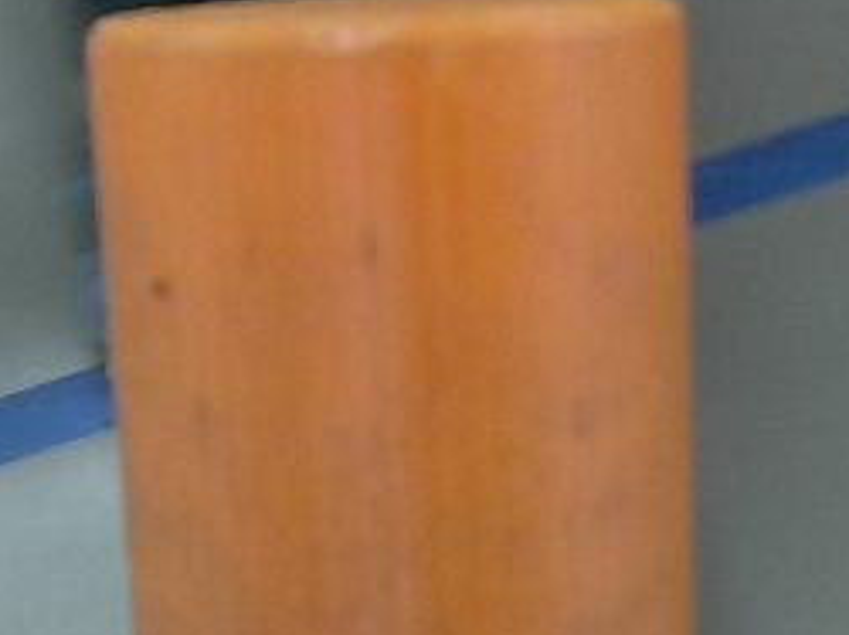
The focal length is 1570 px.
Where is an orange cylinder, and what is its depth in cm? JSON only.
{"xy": [399, 212], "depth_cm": 10.4}
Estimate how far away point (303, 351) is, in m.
0.11
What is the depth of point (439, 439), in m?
0.10
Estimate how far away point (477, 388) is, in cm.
10.5
